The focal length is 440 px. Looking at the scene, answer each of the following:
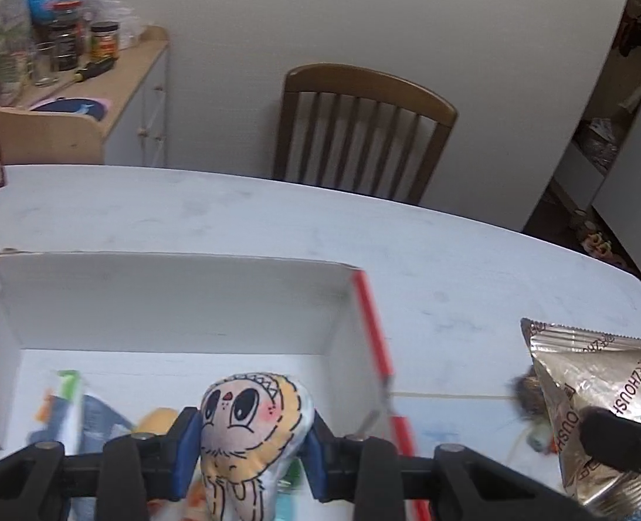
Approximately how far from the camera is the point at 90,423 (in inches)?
9.78

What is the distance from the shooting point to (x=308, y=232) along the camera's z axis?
0.51 meters

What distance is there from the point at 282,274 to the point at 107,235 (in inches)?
9.45

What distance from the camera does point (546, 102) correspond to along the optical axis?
1187mm

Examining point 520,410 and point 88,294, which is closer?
point 88,294

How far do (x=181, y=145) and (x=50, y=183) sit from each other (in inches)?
28.87

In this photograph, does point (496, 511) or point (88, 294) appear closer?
point (496, 511)

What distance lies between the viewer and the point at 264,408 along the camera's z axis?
0.415ft

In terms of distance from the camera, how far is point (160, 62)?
35.57 inches

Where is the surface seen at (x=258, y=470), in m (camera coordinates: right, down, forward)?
(-0.017, 0.061, 0.116)

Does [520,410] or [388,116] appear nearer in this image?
[520,410]

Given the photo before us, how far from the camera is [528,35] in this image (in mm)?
1037

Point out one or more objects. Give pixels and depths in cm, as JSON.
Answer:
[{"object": "foil bag", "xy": [603, 403], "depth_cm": 14.7}, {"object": "blue-and-white packet", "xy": [87, 415], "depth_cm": 25.0}, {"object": "wooden chair", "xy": [362, 133], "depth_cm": 114.7}]

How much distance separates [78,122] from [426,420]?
0.54 metres

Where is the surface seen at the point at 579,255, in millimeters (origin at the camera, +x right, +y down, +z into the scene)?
(459, -23, 677)

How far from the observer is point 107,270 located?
0.28 meters

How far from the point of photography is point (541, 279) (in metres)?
0.58

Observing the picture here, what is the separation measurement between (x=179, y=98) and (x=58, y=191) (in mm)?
704
